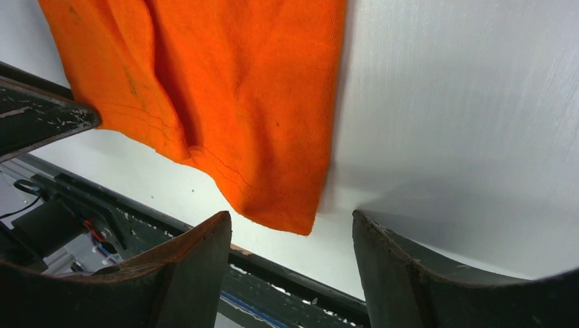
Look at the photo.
Prompt: Between the spot at column 426, row 110 and the spot at column 102, row 65, how far is it in centimeters? Answer in a sentence.
Response: That's roughly 19.1 cm.

Prompt: Compare the spot at column 426, row 110 with the spot at column 323, row 240: which one is closer to the camera? Answer in a sentence.
Response: Pretty sure it's the spot at column 426, row 110.

Prompt: How far away does the spot at column 483, row 78 sit from the point where this was shot in centimeters? Tell me briefly.
Response: 9.1 cm from the camera.

Prompt: Depth reading at the spot at column 65, row 22 in centimeters? Tell me briefly.
Response: Maybe 18.0 cm.

